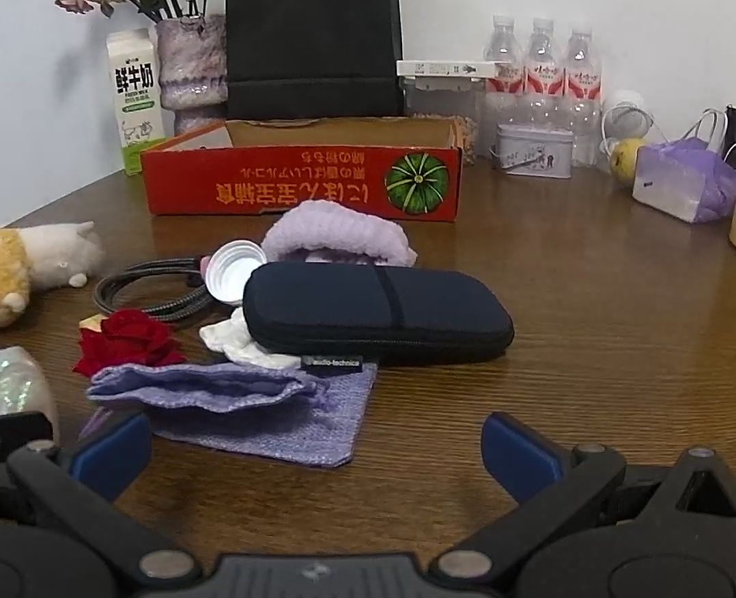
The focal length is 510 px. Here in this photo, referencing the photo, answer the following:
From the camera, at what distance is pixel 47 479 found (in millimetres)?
68

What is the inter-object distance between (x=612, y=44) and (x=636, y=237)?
1.385 feet

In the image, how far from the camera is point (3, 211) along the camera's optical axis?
1010 mm

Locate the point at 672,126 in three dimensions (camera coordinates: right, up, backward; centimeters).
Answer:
(51.6, 28.2, -70.1)

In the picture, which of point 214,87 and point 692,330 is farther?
point 214,87

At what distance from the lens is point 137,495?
180mm

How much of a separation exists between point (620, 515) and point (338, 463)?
133 millimetres

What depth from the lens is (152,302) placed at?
331 mm

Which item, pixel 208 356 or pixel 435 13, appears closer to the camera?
pixel 208 356

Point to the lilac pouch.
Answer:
(249, 405)

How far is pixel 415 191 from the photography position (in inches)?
18.17

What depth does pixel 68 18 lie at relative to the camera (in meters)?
0.773

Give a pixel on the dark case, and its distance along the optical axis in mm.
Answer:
[372, 316], 247 mm

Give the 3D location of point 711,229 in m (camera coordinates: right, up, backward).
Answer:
(0.396, 0.078, -0.479)

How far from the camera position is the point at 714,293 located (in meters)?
0.339

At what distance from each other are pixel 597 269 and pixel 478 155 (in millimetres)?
410

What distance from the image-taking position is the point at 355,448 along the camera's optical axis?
21.2cm

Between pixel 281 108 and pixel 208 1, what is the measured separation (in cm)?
27.5

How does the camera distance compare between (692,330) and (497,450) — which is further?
(692,330)
